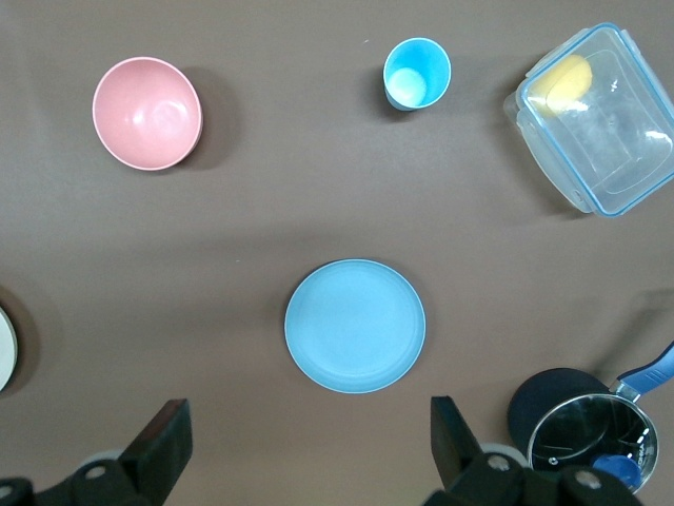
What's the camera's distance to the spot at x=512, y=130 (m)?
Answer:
The spot at x=512, y=130 sits about 0.55 meters away.
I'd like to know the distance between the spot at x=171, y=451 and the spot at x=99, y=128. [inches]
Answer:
Straight line: 20 inches.
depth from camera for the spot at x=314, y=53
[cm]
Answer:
The depth is 54 centimeters.
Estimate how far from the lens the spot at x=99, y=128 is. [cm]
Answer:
The depth is 52 centimeters.
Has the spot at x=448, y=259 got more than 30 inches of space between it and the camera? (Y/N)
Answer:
N
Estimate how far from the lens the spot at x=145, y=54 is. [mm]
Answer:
541 millimeters.
